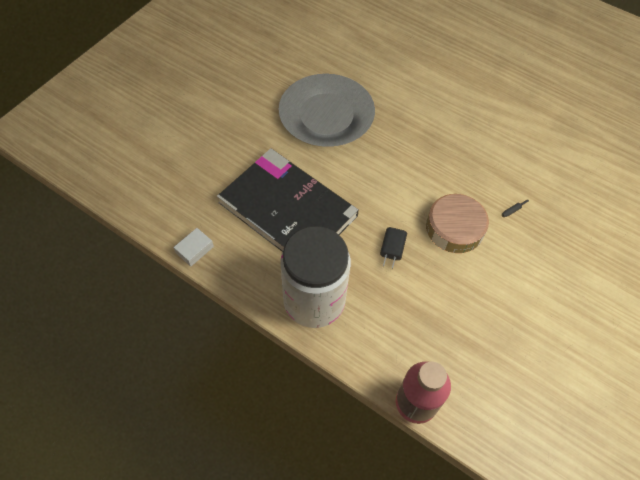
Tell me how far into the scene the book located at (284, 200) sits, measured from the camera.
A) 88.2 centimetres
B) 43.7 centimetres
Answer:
A)
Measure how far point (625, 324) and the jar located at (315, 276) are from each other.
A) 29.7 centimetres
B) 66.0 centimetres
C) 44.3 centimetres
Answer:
C)
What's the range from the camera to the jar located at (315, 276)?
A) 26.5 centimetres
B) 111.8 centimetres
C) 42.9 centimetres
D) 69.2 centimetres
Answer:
D)
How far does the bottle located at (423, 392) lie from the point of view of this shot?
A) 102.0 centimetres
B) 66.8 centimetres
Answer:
B)
